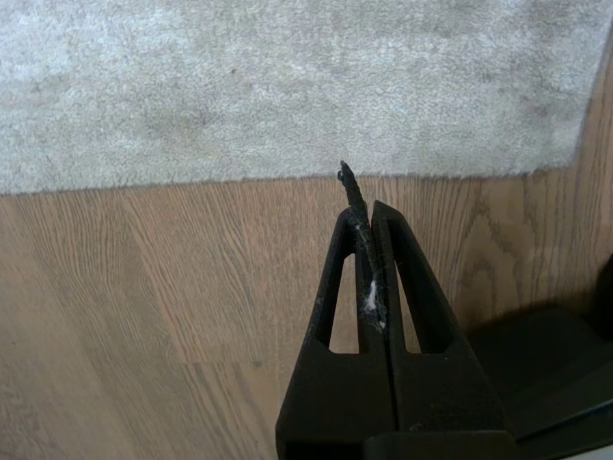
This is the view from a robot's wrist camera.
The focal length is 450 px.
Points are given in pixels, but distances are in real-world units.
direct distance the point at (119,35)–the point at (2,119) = 0.155 m.
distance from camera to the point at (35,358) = 0.649 m.
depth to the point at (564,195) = 0.461 m.
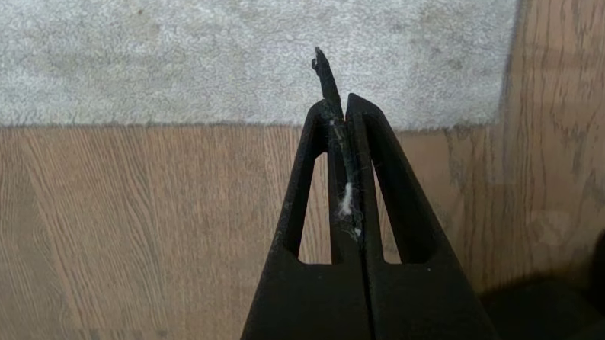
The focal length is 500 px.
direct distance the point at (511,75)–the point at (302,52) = 0.196 m.
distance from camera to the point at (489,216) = 0.530 m.
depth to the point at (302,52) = 0.438 m.
